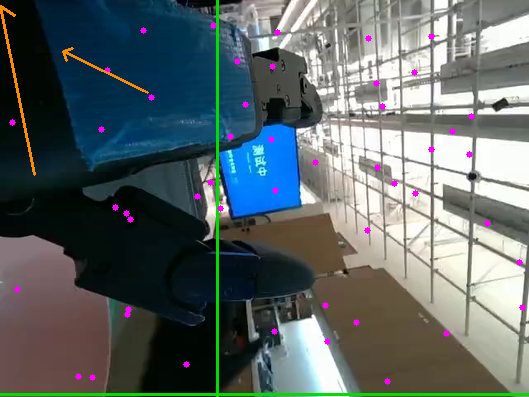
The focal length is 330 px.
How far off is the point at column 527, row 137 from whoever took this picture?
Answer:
2.24 m
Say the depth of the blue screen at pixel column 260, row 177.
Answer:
1.41 m
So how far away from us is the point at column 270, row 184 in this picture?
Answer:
1.43 m
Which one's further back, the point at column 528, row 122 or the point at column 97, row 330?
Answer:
the point at column 528, row 122
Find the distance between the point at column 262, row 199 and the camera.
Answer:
1.47 m
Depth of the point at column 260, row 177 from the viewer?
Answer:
1.40 m
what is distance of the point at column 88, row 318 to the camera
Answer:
0.30 m
